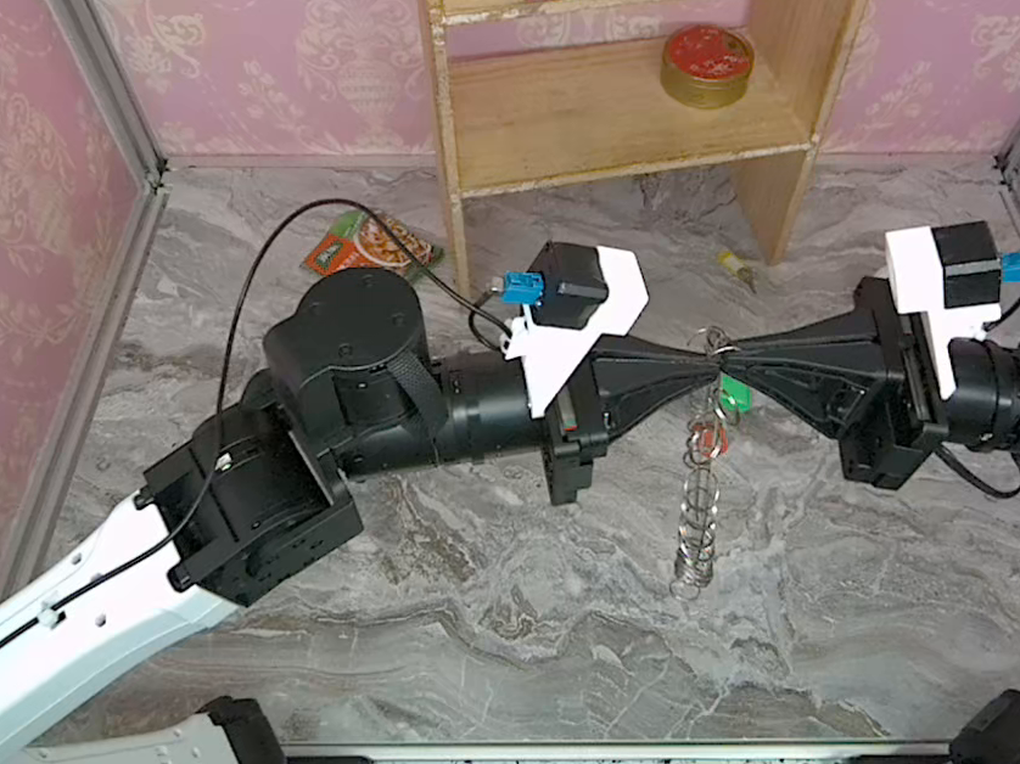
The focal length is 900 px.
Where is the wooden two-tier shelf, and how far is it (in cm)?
(710, 16), 109.1 cm
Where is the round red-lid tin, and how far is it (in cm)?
(707, 68), 98.0 cm
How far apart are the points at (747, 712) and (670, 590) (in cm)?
12.1
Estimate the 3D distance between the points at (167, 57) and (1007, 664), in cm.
114.0
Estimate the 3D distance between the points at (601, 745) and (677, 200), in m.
0.655
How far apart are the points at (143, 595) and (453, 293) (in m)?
0.195
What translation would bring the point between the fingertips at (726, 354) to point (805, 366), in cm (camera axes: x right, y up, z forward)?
3.8, -0.4, -1.7
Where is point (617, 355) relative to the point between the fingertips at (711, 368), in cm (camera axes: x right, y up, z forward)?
-5.4, 1.0, -2.4
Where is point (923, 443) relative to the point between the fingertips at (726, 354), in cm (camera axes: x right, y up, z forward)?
8.9, -3.9, -4.4
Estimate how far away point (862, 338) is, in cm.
47.4
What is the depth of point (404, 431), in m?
0.453
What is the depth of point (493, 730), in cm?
78.8
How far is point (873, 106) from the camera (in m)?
1.211
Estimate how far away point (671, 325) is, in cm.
106.1
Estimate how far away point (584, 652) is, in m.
0.829
